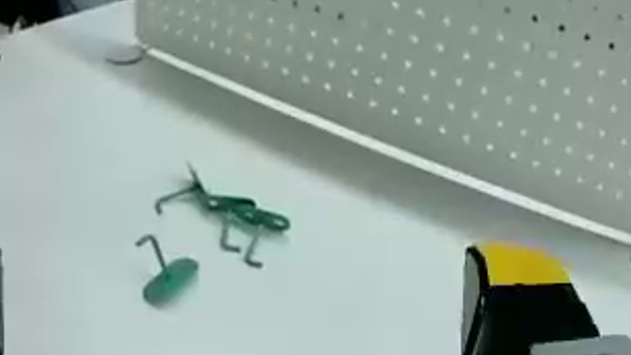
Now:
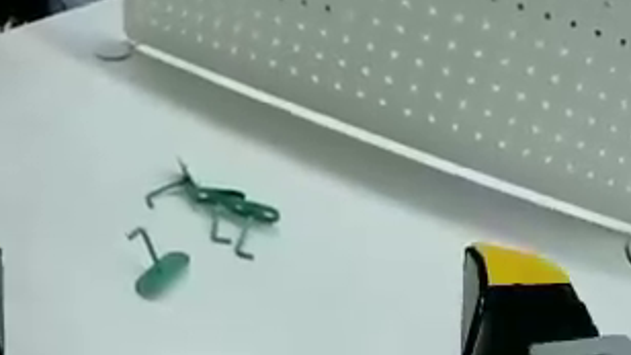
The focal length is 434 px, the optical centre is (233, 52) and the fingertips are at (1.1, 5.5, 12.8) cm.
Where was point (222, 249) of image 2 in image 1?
[231, 257]
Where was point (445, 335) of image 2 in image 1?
[452, 345]
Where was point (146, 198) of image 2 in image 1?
[155, 204]
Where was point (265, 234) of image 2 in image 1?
[275, 243]
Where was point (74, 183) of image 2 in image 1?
[83, 187]
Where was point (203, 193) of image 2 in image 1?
[214, 201]
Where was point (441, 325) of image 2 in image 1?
[447, 333]
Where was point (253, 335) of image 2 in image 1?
[260, 344]
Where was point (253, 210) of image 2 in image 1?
[263, 218]
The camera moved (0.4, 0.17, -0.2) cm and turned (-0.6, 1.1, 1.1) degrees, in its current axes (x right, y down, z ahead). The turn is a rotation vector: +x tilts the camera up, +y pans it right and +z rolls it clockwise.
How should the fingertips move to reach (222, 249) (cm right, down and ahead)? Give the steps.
Match in image 1: (231, 257)
Lens distortion: too large to triangulate
Depth ≈ 29.4 cm
Right of the camera ≈ -0.8 cm
Down from the camera ≈ 14.5 cm
From the fingertips = (right, down, depth) − fingertips = (-0.8, 14.5, 29.4) − (1.1, 5.5, 12.8) = (-1.9, 9.0, 16.6) cm
Would the fingertips close on that exact spot? no
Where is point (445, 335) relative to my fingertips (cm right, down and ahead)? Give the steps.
Match in image 1: (452, 345)
Lens distortion: too large to triangulate
Depth ≈ 21.9 cm
Right of the camera ≈ 14.2 cm
Down from the camera ≈ 19.0 cm
From the fingertips = (right, down, depth) − fingertips = (14.2, 19.0, 21.9) − (1.1, 5.5, 12.8) = (13.1, 13.5, 9.1) cm
Would the fingertips close on that exact spot? no
